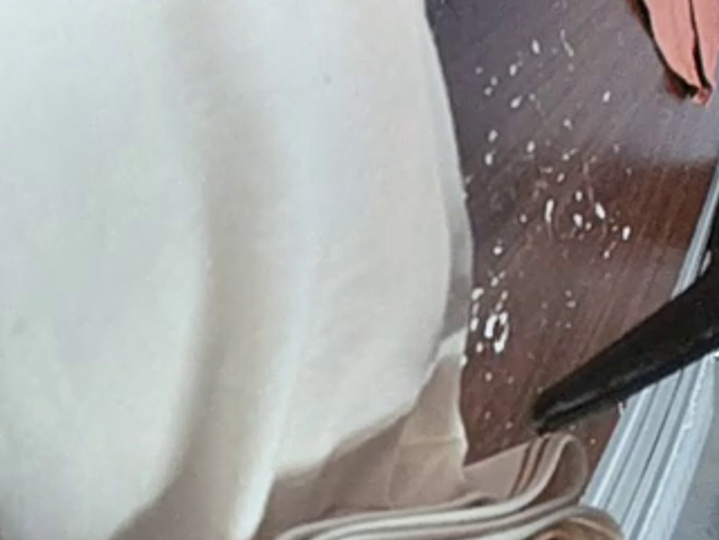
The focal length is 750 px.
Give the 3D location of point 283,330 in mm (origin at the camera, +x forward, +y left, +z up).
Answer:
(108, 11, -9)

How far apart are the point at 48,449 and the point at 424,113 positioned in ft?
0.292

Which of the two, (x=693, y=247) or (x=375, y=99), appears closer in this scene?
(x=375, y=99)

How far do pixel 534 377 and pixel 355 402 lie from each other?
9.9cm

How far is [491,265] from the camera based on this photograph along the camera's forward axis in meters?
0.184

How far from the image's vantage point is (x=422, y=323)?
0.453 feet

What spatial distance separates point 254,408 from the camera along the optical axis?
104 millimetres

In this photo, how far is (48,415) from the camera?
0.275 ft

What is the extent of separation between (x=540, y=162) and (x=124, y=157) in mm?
143

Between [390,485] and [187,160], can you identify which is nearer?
[187,160]

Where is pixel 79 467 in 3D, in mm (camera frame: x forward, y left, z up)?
(87, 35, -25)

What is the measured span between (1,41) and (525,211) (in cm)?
15.1

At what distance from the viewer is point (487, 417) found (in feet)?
0.614

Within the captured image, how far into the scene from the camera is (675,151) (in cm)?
34.5

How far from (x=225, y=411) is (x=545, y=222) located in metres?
0.134

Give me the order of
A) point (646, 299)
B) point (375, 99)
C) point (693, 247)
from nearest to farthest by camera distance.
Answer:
point (375, 99) → point (646, 299) → point (693, 247)

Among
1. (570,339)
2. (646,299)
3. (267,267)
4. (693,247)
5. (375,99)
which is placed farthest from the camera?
(693,247)

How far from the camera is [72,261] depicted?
85 mm

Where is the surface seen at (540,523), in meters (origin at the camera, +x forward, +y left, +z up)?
(0.125, -0.033, -0.044)

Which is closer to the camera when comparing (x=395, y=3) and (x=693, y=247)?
(x=395, y=3)

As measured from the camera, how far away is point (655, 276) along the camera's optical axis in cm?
31.5

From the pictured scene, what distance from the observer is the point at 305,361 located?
0.115 m

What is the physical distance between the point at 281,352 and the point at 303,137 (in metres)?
0.032
